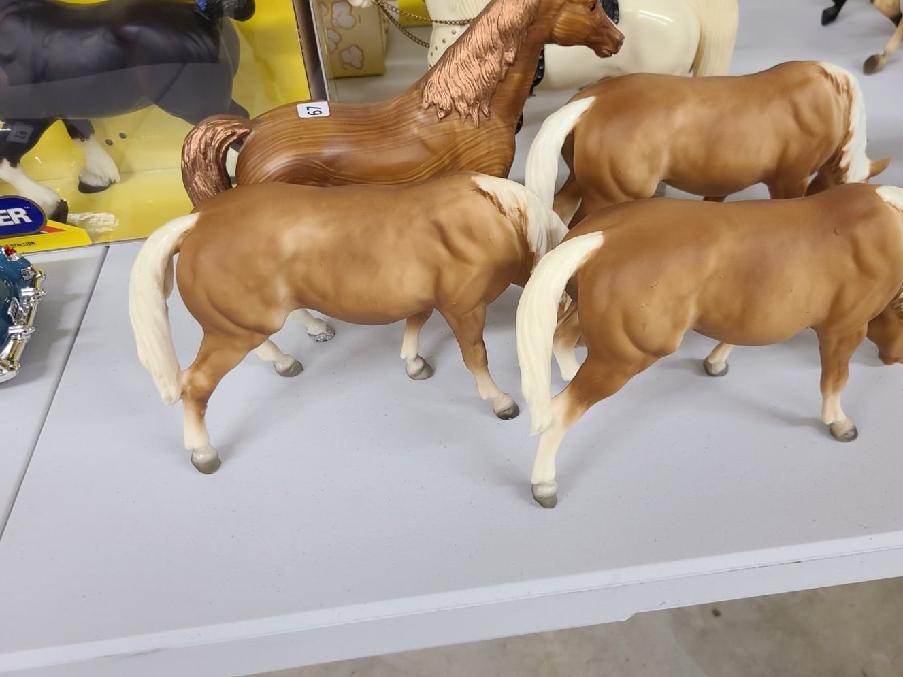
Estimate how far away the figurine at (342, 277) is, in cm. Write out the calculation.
Edges: (128, 310), (565, 233)
Real size ≈ 24.5 cm
Apparent size = sqrt((565 - 128)^2 + (310 - 233)^2) = 444 px
Focal length ≈ 770 px
Distance from the camera = focal length * real size / apparent size = 770 * 24.5 / 444 = 42.5 cm
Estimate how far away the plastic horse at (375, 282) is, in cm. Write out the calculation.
Edges: (129, 307), (567, 229)
Real size ≈ 24.5 cm
Apparent size = sqrt((567 - 129)^2 + (307 - 229)^2) = 445 px
Distance from the camera = focal length * real size / apparent size = 770 * 24.5 / 445 = 42.4 cm
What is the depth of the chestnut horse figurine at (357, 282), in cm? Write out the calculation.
Edges: (129, 310), (565, 231)
Real size ≈ 24.4 cm
Apparent size = sqrt((565 - 129)^2 + (310 - 231)^2) = 443 px
Distance from the camera = focal length * real size / apparent size = 770 * 24.4 / 443 = 42.4 cm
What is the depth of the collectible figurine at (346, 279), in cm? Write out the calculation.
Edges: (129, 314), (564, 236)
Real size ≈ 24.4 cm
Apparent size = sqrt((564 - 129)^2 + (314 - 236)^2) = 442 px
Distance from the camera = focal length * real size / apparent size = 770 * 24.4 / 442 = 42.5 cm
